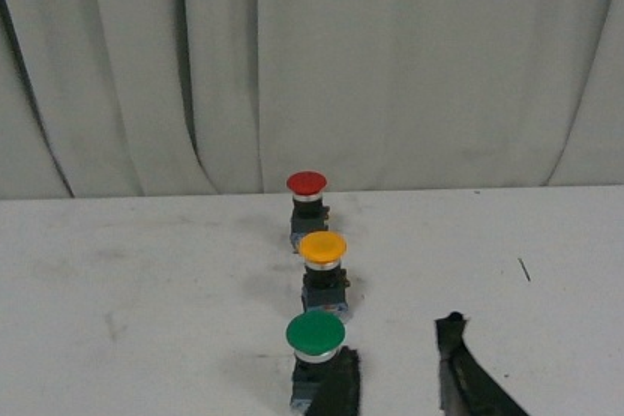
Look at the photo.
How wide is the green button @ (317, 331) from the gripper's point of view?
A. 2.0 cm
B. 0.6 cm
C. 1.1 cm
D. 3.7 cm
D
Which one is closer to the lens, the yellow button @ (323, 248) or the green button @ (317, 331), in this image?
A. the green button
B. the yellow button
A
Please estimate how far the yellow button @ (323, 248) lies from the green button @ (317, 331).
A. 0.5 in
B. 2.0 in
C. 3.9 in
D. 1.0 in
C
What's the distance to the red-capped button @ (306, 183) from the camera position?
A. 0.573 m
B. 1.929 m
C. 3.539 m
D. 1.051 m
A
